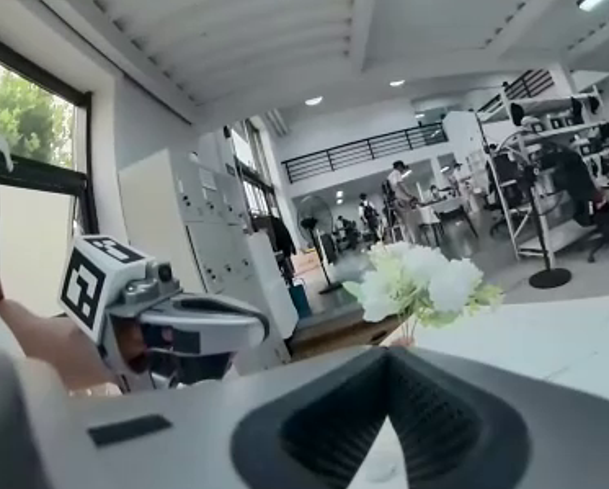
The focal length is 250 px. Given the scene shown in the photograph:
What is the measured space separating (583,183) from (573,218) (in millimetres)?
417

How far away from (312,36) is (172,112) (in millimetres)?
1562

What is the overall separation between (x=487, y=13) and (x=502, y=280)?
3.022 metres

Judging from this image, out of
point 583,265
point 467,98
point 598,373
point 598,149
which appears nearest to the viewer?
point 598,373

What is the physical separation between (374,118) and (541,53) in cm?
314.6

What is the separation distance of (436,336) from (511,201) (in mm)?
3261

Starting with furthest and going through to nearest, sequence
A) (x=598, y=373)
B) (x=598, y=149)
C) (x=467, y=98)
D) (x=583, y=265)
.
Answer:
(x=467, y=98), (x=598, y=149), (x=583, y=265), (x=598, y=373)

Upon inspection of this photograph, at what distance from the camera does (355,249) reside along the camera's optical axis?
4.606m

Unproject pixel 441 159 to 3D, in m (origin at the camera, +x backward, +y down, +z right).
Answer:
(-4.027, -1.654, 2.556)

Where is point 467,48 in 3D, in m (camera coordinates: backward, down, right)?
(-2.135, -2.601, 1.923)

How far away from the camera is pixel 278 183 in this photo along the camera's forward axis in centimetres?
474.0

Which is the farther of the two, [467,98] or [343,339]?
[467,98]

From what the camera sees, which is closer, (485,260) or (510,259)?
(510,259)

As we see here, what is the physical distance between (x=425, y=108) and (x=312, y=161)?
2.466 m

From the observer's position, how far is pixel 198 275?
1459 mm

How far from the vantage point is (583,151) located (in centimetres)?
162.0

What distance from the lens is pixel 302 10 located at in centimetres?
160.0

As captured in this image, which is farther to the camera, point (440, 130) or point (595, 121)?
point (440, 130)

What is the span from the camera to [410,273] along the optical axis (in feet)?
0.931

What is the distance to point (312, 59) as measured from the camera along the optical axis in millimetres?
2292

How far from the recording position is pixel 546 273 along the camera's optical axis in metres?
1.621

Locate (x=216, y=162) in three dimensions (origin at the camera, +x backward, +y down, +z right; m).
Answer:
(-3.283, -1.046, -1.204)

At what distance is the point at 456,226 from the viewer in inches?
152.58
